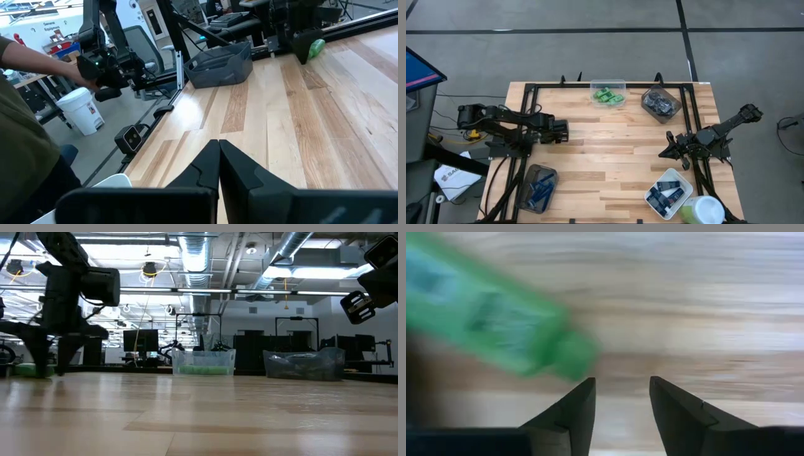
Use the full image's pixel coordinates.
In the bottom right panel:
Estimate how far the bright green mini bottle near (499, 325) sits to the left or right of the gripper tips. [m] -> left: 0.066
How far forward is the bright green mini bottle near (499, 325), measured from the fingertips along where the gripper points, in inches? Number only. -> 0.2
